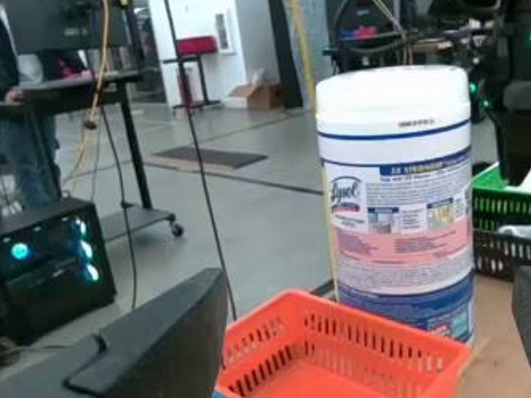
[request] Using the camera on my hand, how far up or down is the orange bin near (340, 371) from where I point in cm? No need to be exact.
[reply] 20cm down
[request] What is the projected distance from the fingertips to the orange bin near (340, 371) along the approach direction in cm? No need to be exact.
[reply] roughly 21cm
